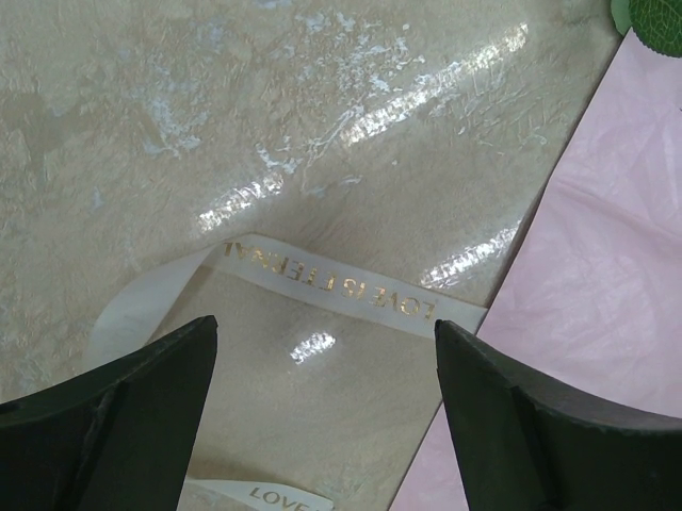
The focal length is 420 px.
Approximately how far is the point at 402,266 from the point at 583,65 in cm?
13.0

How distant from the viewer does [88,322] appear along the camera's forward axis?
0.214 m

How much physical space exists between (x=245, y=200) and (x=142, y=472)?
5.35 inches

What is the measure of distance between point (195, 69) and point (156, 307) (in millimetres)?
112

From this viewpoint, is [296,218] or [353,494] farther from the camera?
[353,494]

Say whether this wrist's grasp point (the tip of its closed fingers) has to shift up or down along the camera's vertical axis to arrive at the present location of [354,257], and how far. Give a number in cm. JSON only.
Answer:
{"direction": "up", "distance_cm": 2.5}

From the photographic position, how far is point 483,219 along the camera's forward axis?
21.0cm

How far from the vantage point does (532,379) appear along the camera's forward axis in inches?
3.57

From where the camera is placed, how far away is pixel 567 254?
21.4 cm

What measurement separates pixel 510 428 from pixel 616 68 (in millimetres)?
194

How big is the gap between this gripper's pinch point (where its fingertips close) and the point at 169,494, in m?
0.067

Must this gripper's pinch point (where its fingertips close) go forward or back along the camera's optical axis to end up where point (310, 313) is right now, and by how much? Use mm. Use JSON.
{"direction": "forward", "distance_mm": 69}

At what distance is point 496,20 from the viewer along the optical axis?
0.631 ft

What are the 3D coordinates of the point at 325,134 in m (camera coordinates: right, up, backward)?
(-0.011, 0.060, -0.200)

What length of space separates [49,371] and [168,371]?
16.2cm

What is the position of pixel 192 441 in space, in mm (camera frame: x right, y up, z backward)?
(-47, -55, -125)

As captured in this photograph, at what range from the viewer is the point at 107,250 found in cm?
20.8

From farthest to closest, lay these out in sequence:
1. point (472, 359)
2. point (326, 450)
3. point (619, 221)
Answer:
1. point (326, 450)
2. point (619, 221)
3. point (472, 359)

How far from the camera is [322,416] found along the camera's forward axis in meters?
0.229

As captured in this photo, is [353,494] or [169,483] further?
[353,494]

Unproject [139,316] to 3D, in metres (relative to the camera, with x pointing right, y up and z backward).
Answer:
(-0.095, -0.026, -0.187)

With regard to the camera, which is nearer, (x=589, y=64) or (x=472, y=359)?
(x=472, y=359)

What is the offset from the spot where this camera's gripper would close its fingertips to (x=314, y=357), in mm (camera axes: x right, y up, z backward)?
(-10, -28, -74)

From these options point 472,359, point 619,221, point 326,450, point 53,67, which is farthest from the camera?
point 326,450

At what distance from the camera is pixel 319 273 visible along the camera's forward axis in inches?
8.38

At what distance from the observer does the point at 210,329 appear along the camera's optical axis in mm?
141
